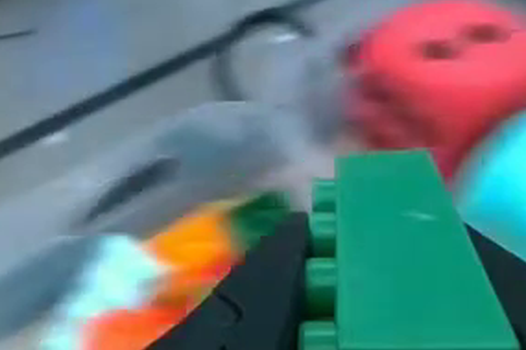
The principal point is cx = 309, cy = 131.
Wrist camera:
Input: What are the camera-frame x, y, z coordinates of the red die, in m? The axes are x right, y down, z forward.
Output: [0.065, -0.030, 0.268]
